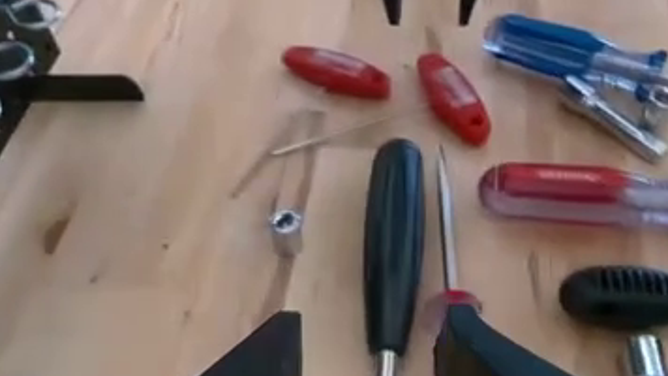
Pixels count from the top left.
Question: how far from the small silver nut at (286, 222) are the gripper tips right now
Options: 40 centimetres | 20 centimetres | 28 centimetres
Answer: 20 centimetres

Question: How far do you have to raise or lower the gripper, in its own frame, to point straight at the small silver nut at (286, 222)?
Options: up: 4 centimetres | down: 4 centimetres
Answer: down: 4 centimetres

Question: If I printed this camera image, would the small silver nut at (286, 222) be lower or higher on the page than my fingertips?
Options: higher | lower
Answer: higher

